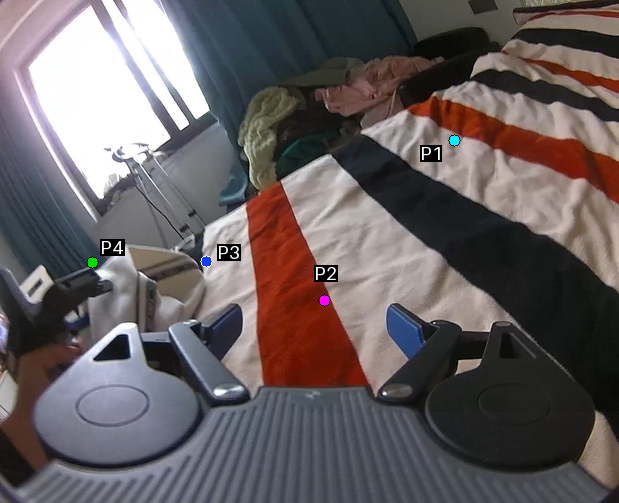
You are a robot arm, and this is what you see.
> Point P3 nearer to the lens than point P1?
No.
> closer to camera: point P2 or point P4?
point P2
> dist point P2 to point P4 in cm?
185
